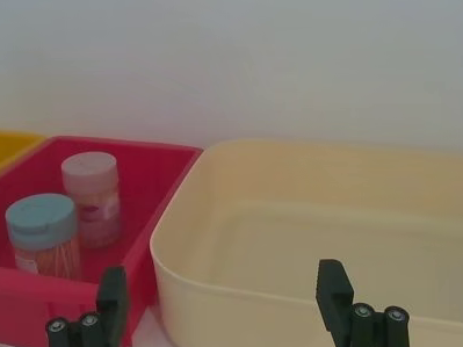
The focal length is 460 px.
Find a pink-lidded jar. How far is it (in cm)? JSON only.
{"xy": [88, 173], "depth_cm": 39.8}
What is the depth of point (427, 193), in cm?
47.6
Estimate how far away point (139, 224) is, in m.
0.471
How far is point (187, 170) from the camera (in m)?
0.420
